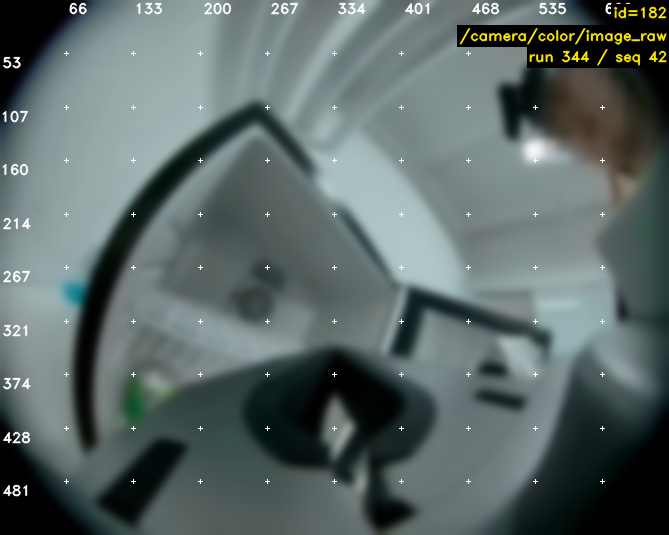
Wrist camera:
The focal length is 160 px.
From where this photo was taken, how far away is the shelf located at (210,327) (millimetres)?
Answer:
162 mm
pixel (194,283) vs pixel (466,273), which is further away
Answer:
Pixel (466,273)
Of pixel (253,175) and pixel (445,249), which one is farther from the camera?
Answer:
Pixel (445,249)
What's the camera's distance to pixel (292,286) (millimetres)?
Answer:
387 mm
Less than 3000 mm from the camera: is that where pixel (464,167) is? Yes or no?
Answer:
Yes
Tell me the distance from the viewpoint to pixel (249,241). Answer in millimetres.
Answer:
305 mm
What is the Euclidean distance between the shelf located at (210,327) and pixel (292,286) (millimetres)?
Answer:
232 mm
